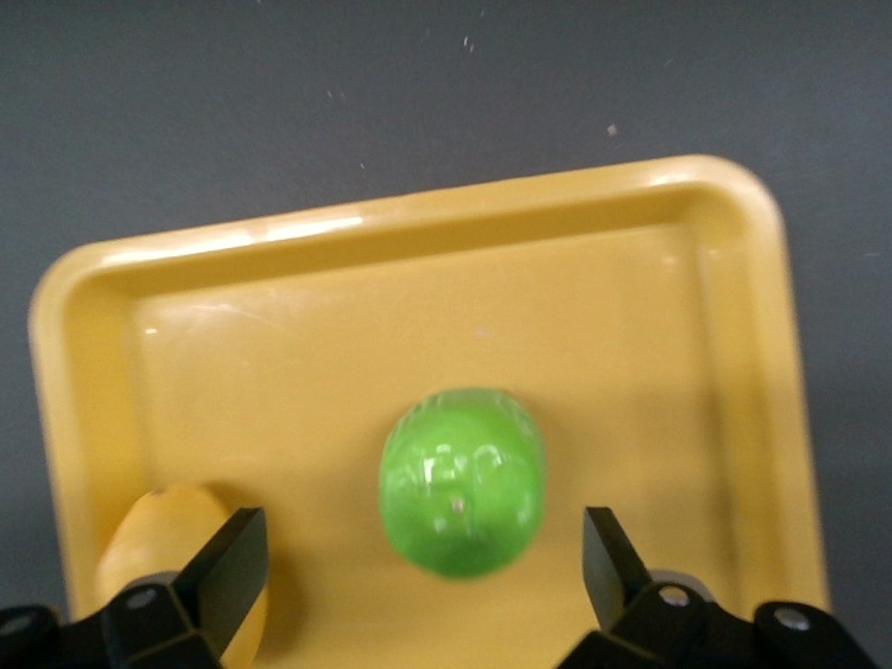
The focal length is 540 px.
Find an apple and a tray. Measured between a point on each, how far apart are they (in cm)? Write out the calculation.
Apple: at (463, 480), depth ≈ 19.8 cm
Tray: at (417, 208), depth ≈ 23.8 cm
Gap across the image ≈ 11.1 cm
Depth gap = 23.8 - 19.8 = 4.0 cm
Straight-line distance = √(gap across the image² + depth gap²) = √(11.1² + 4.0²) = 11.8 cm
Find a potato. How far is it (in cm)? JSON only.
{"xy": [159, 542], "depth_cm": 21.7}
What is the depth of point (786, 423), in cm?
23.3
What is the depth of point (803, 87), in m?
0.254
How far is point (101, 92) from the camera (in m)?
0.270
